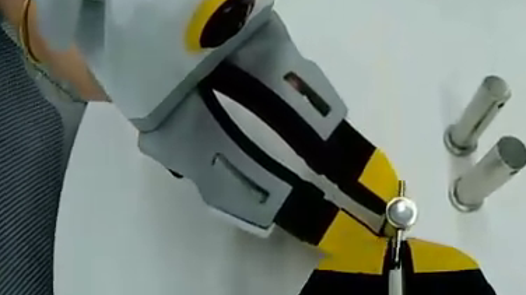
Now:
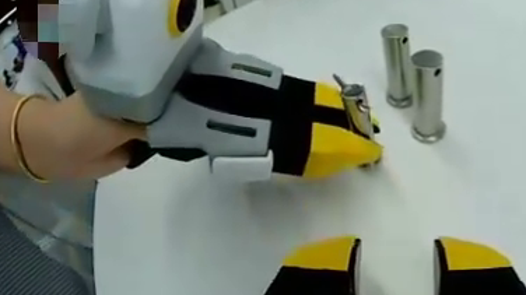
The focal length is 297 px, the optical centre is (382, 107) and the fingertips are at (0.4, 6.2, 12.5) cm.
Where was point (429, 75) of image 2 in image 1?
[504, 171]
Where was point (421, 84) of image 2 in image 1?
[492, 168]
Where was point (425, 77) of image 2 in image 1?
[500, 168]
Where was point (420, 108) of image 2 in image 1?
[474, 177]
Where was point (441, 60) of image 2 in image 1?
[524, 161]
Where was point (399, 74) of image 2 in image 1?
[473, 124]
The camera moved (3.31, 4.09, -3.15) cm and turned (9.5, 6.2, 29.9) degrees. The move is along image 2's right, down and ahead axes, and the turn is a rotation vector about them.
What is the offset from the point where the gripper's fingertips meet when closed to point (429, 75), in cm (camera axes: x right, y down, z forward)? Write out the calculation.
Same point in image 1: (504, 171)
Lens distortion: large, but it has little effect on this depth
Corrected for the turn = (504, 171) rotated by (-9.5, -6.2, -29.9) degrees = (500, 157)
Shift in y = 157 − 75 = 82 px
Pixels from centre = 157 − 107 = 50 px
Depth = (focal length × move down − pixels from centre × move ahead) / shift = (297 × 4.09 − 50 × (-3.15)) / 82 = (1214.73 − (-157.5)) / 82 = 1372.23 / 82 = 16.7 cm
Right of the camera = (x − centre x) × depth / focal length = (429 − 382) × 16.7 / 297 = 2.6 cm
Down from the camera = (y − centre y) × depth / focal length = (75 − 107) × 16.7 / 297 = -1.8 cm
From the fingertips = (right, down, depth) − fingertips = (2.6, -1.8, 16.7) − (0.4, 6.2, 12.5) = (2.2, -8.0, 4.2) cm
Between the fingers? no
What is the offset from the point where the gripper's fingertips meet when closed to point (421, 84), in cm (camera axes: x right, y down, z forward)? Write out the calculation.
Same point in image 1: (492, 168)
Lens distortion: small
Corrected for the turn = (492, 168) rotated by (-9.5, -6.2, -29.9) degrees = (489, 160)
Shift in y = 160 − 84 = 76 px
Pixels from centre = 160 − 107 = 53 px
Depth = (focal length × move down − pixels from centre × move ahead) / shift = (297 × 4.09 − 53 × (-3.15)) / 76 = (1214.73 − (-166.95)) / 76 = 1381.68 / 76 = 18.2 cm
Right of the camera = (x − centre x) × depth / focal length = (421 − 382) × 18.2 / 297 = 2.4 cm
Down from the camera = (y − centre y) × depth / focal length = (84 − 107) × 18.2 / 297 = -1.4 cm
From the fingertips = (right, down, depth) − fingertips = (2.4, -1.4, 18.2) − (0.4, 6.2, 12.5) = (2.0, -7.6, 5.7) cm
Between the fingers? no
